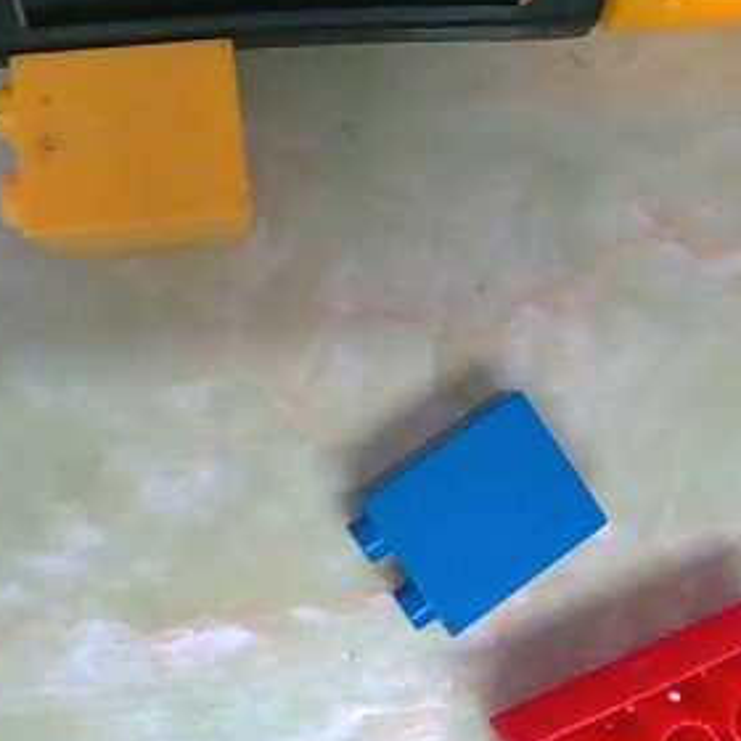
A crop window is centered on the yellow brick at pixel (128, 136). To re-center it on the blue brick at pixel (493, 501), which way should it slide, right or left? Right.
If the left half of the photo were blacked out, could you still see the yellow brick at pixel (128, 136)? No.
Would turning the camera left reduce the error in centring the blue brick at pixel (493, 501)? No.
